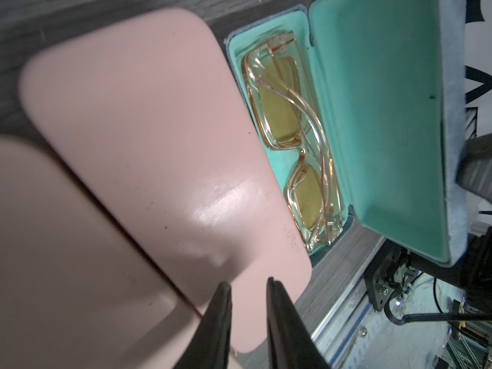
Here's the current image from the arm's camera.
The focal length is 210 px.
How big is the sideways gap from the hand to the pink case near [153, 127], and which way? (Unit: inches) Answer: 1.3in to the left, more or less.
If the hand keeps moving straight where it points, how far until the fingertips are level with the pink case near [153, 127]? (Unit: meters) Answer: That'd be 0.010m.
